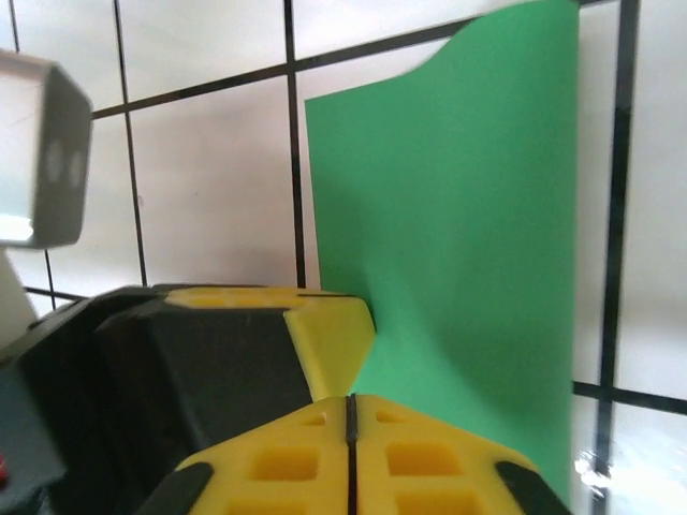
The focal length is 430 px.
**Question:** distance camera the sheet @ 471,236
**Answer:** 124 mm

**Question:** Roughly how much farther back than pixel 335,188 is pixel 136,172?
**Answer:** 57 mm

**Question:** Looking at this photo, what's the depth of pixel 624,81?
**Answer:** 101 mm

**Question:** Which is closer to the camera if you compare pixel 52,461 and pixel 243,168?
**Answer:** Pixel 52,461

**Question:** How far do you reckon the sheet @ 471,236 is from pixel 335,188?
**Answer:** 50 mm

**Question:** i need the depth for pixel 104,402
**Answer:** 100 mm

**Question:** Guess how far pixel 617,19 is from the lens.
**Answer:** 100 mm

